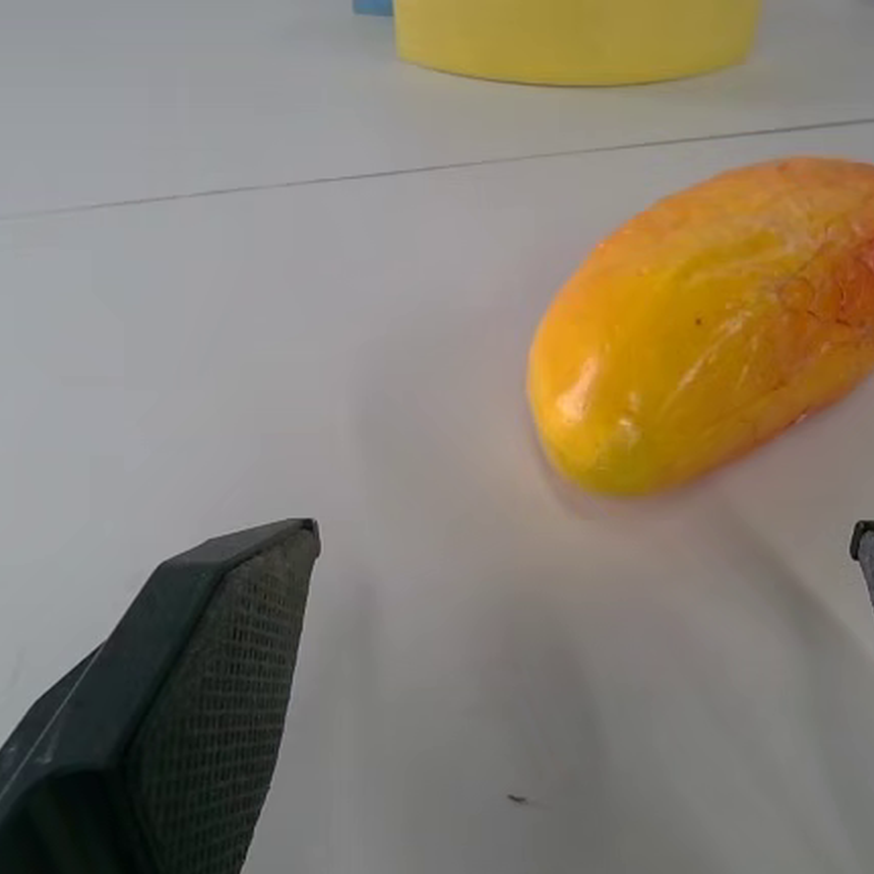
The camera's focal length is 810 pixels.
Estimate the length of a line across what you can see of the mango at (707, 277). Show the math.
True size ≈ 5.0 cm
Opposite edges: (661, 199), (792, 421)
Size in pixels = √((792 − 661)² + (421 − 199)²) = 258 px
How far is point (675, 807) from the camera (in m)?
0.113
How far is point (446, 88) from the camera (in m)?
0.291
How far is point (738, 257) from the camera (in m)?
0.139
